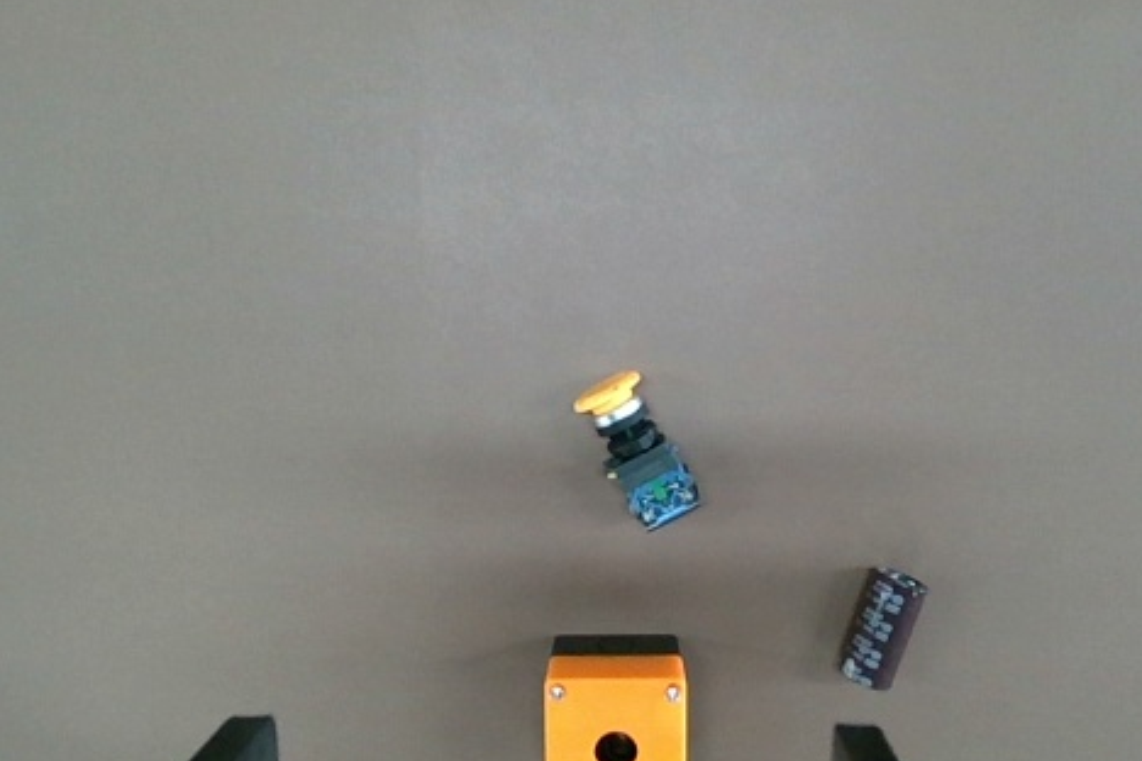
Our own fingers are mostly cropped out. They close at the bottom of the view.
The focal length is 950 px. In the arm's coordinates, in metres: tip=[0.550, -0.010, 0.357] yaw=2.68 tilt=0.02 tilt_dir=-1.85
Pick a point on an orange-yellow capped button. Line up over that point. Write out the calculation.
Orange-yellow capped button: at (640, 450)
Spot straight below the gripper: (603, 451)
Error right in the picture ≈ 0.019 m
Error up in the picture ≈ 0.004 m
Picture right, in the arm's axes = (cos(yaw), sin(yaw)) = (cos(2.68), sin(2.68)) = (-0.895, 0.445)
Picture up, in the arm's axes = (-sin(yaw), cos(yaw)) = (-0.445, -0.895)
Move = error right · picture right + error up · picture up = 0.019 · (-0.895, 0.445) + 0.004 · (-0.445, -0.895) = (-0.019, 0.005) m
Goal = tip + move = (0.550, -0.010) + (-0.019, 0.005) = (0.531, -0.005) m
Distance to move = √((-0.019)² + 0.005²) = 0.01965 m
Lined up already (within 0.02 m)? 0.01965 < 0.02, so yes
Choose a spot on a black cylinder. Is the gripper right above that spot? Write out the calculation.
Black cylinder: at (882, 625)
Spot straight below the gripper: (603, 451)
Error right in the picture ≈ 0.150 m
Error up in the picture ≈ -0.094 m
Picture right, in the arm's axes = (cos(yaw), sin(yaw)) = (cos(2.68), sin(2.68)) = (-0.895, 0.445)
Picture up, in the arm's axes = (-sin(yaw), cos(yaw)) = (-0.445, -0.895)
Move = error right · picture right + error up · picture up = 0.150 · (-0.895, 0.445) + (-0.094) · (-0.445, -0.895) = (-0.092, 0.151) m
Goal = tip + move = (0.550, -0.010) + (-0.092, 0.151) = (0.458, 0.141) m
Distance to move = √((-0.092)² + 0.151²) = 0.177 m
Lined up (within 0.02 m)? 0.177 ≥ 0.02, so no
